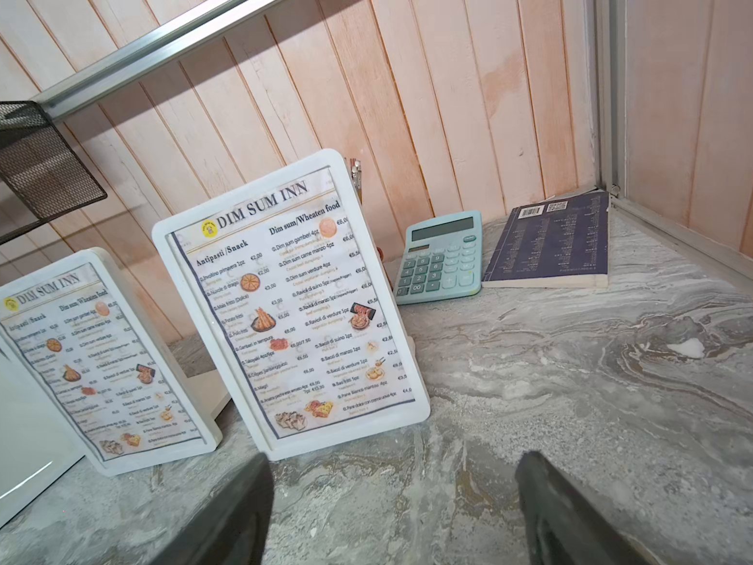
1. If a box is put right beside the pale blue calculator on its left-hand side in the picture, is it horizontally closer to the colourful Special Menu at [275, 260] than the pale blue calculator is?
yes
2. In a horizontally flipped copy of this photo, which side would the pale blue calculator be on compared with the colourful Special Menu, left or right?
left
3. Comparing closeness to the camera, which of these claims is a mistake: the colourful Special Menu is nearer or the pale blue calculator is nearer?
the pale blue calculator is nearer
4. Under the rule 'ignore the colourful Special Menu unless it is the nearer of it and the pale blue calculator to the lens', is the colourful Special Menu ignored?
no
